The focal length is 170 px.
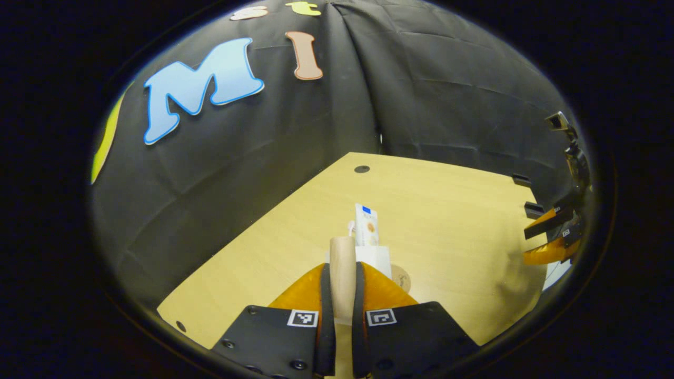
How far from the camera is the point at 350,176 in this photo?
571 millimetres

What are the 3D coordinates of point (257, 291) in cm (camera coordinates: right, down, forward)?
(-16.1, 22.6, 24.7)

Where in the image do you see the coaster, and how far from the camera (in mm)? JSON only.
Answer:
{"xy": [402, 277], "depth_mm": 239}

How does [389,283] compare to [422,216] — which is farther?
[422,216]

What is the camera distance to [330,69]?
583mm

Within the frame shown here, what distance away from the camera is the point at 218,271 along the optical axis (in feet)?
0.932

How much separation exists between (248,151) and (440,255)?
577 millimetres

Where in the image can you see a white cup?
(378,259)

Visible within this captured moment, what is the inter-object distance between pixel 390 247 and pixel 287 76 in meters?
0.692

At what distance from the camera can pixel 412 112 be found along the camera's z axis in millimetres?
739

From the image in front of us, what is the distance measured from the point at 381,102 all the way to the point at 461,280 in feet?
3.159

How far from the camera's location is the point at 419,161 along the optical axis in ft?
1.931

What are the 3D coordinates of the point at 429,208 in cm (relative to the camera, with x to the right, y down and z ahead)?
(23.1, 4.7, 37.5)

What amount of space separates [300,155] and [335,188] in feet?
0.643

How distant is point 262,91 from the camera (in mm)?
410

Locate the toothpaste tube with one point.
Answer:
[366, 225]

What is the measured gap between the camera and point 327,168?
658 mm

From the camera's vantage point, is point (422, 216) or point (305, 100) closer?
point (422, 216)

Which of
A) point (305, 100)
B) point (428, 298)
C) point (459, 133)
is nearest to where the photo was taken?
point (428, 298)

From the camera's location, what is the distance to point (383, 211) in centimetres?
39.9
